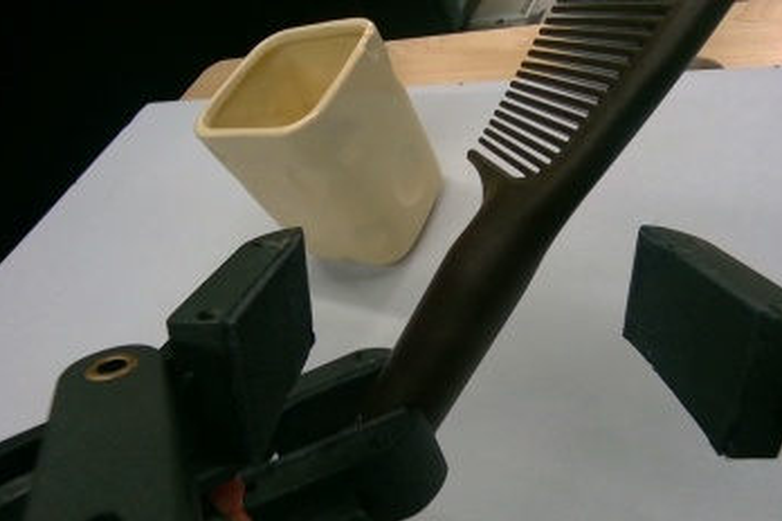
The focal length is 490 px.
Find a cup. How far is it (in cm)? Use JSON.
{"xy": [308, 126], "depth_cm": 20.6}
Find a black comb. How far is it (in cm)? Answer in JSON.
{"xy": [616, 48], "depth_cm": 10.2}
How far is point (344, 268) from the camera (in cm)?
30.3
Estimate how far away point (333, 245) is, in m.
0.280
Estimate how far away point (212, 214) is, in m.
0.387
